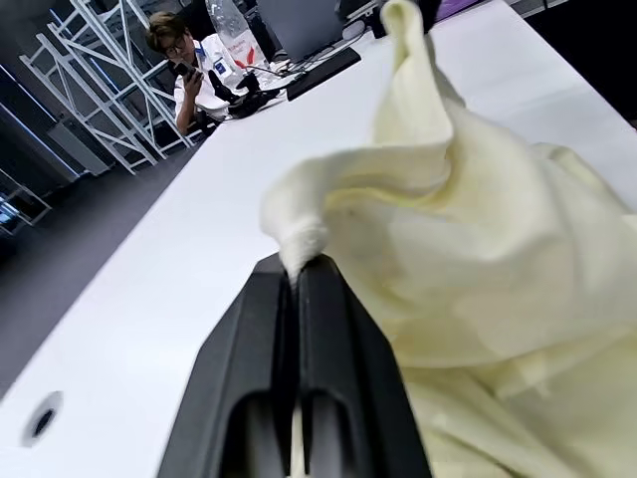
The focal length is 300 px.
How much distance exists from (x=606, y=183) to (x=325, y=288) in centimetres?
22.9

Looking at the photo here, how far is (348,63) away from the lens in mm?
736

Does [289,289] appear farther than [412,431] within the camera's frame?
Yes

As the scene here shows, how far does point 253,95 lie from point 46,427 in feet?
2.721

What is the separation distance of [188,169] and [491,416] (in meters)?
0.803

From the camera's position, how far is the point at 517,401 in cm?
13.1

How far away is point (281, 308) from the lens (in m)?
0.067

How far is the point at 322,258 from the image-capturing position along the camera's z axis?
0.076m

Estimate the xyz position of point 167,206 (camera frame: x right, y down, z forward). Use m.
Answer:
(-0.314, -0.096, 0.634)

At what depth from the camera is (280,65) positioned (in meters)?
1.025

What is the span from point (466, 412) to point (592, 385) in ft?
0.179

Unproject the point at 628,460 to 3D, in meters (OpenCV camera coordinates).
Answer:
(0.118, 0.079, 0.110)

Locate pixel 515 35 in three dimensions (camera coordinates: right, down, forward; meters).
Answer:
(0.303, -0.331, 0.457)

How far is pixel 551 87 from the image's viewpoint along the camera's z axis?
1.020ft

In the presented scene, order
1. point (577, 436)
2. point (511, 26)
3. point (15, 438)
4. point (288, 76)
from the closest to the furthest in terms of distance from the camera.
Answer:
point (577, 436) < point (15, 438) < point (511, 26) < point (288, 76)

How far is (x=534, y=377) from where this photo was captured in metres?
0.133

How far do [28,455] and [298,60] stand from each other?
1120 mm

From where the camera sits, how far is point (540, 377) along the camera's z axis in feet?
0.434

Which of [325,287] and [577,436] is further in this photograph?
[577,436]

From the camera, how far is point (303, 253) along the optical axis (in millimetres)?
76

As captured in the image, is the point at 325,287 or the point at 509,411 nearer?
the point at 325,287

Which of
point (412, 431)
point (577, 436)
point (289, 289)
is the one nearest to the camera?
point (412, 431)
